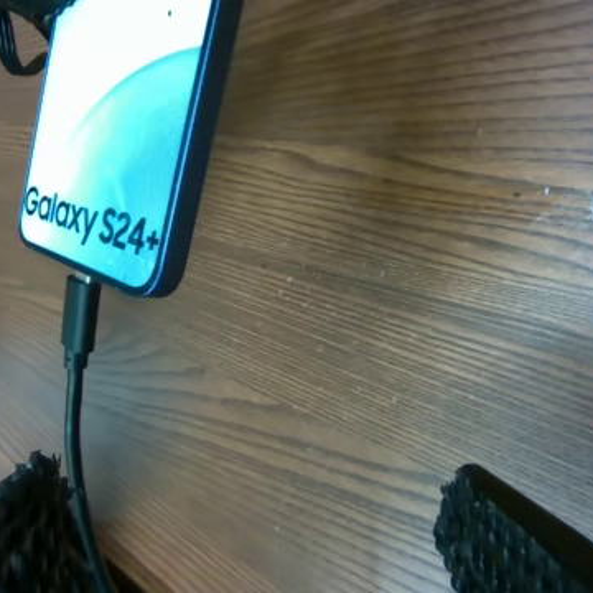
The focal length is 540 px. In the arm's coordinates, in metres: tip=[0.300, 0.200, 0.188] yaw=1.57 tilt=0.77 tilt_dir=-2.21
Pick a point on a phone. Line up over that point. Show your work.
Phone: pixel (139, 50)
Spot straight below the gripper: (526, 368)
Error right in the picture ≈ -0.045 m
Error up in the picture ≈ 0.093 m
Picture right, in the arm's axes = (cos(yaw), sin(yaw)) = (cos(1.57), sin(1.57)) = (0.001, 1.000)
Picture up, in the arm's axes = (-sin(yaw), cos(yaw)) = (-1.000, 0.001)
Move = error right · picture right + error up · picture up = -0.045 · (0.001, 1.000) + 0.093 · (-1.000, 0.001) = (-0.093, -0.045) m
New position = tip + move = (0.300, 0.200) + (-0.093, -0.045) = (0.207, 0.155) m
Length of the move = √((-0.093)² + (-0.045)²) = 0.103 m
Already lined up (within 0.02 m)? 0.103 ≥ 0.02, so no
